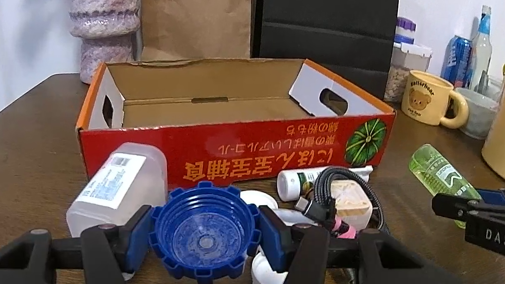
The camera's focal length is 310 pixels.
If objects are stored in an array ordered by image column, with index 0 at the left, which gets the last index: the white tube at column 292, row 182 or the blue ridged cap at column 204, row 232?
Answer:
the white tube
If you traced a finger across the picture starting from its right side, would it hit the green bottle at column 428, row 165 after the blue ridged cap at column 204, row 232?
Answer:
no
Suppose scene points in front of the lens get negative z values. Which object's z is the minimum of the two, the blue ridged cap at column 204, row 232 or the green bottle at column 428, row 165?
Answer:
the green bottle
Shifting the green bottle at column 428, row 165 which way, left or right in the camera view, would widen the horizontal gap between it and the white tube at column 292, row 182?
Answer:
right
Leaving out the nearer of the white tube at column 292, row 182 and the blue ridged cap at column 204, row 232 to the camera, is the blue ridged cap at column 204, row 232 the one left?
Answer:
no
